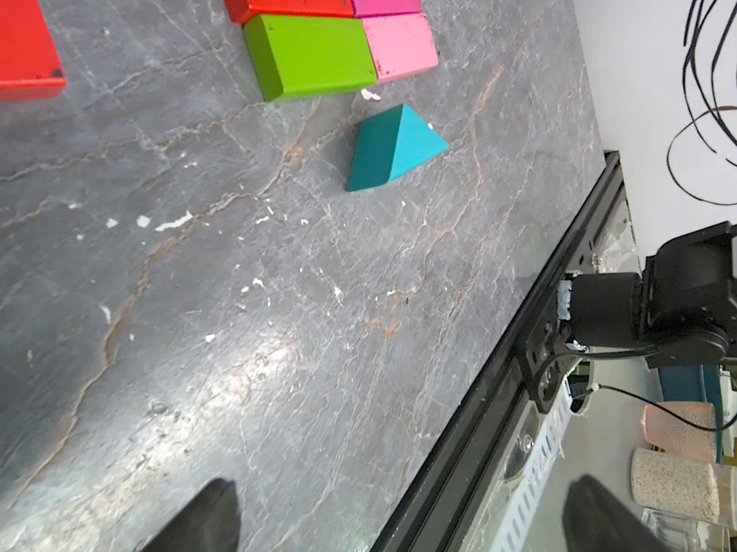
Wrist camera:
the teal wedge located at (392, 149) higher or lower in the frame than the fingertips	higher
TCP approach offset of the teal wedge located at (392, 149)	0.14 m
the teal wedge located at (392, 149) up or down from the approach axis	up
